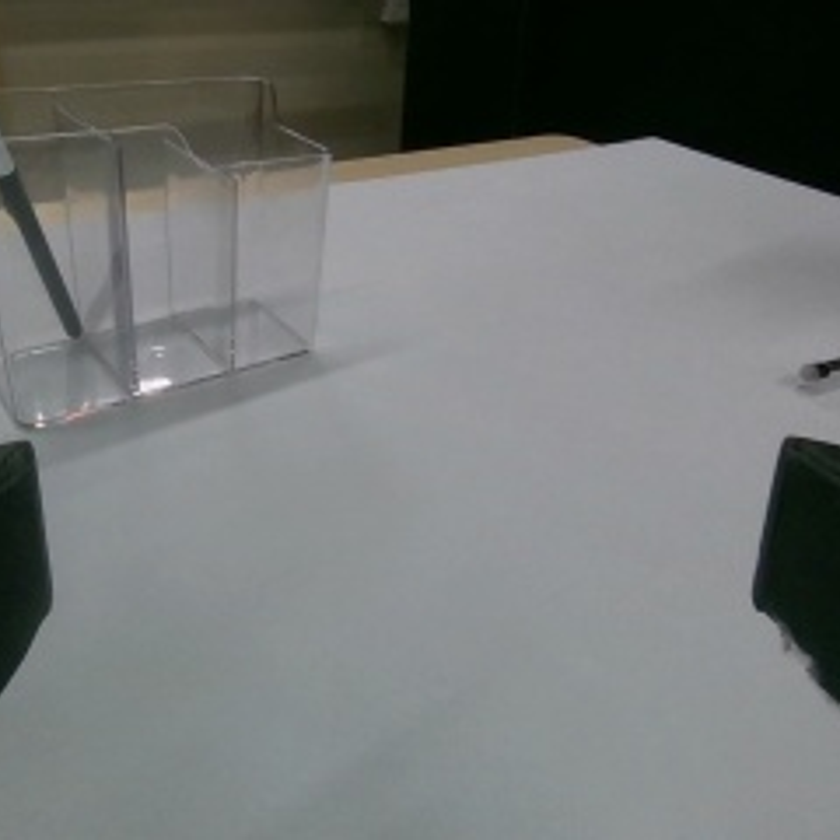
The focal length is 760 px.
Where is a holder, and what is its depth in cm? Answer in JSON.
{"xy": [169, 176], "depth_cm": 24.7}
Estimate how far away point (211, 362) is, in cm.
29.8
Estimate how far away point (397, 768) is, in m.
0.18
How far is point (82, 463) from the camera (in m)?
0.26
